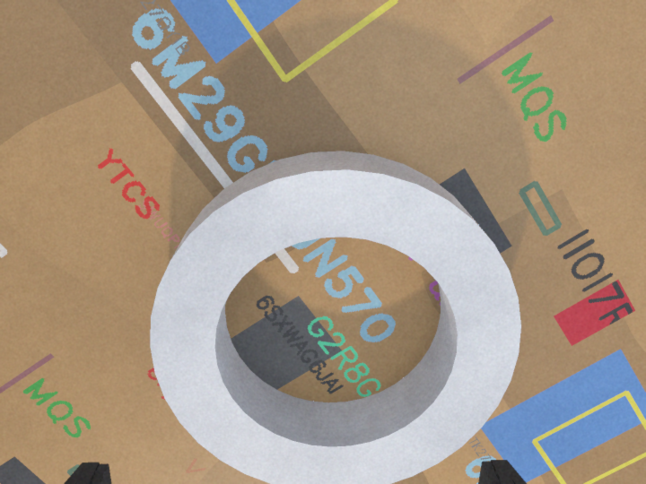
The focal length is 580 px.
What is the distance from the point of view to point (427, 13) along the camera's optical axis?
16.9 cm

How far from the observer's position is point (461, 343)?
182 millimetres

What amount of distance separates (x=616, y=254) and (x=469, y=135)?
0.224 feet

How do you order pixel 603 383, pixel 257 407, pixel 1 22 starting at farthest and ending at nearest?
pixel 603 383
pixel 257 407
pixel 1 22

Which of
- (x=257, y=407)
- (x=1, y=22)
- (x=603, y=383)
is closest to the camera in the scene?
(x=1, y=22)

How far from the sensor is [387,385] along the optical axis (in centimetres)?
21.6

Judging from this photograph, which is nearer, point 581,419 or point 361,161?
point 361,161

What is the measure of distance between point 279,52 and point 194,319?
0.084 metres

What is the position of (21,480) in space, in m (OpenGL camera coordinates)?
(-0.119, -0.094, -0.227)

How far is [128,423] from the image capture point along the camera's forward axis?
21.9 cm

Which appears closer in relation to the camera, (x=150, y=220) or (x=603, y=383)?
(x=150, y=220)

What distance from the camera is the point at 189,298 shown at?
0.570ft

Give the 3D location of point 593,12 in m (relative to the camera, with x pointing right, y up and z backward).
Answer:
(0.079, 0.068, -0.170)

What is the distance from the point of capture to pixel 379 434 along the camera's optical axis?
197 mm

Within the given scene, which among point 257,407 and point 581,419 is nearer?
point 257,407

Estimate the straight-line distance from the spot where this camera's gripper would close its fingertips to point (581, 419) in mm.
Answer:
146

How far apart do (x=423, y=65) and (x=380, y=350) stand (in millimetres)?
100

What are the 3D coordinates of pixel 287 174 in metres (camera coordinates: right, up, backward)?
(-0.010, 0.019, -0.164)

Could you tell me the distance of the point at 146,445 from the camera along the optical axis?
0.223 m

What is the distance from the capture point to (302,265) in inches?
7.76

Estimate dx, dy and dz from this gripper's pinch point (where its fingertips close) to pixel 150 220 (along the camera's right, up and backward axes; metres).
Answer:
(-0.051, 0.057, -0.065)

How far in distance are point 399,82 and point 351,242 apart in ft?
0.176

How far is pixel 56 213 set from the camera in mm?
188

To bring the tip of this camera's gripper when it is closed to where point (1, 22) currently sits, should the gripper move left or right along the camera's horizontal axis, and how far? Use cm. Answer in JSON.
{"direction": "left", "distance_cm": 8.7}

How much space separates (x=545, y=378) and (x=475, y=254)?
0.076 m
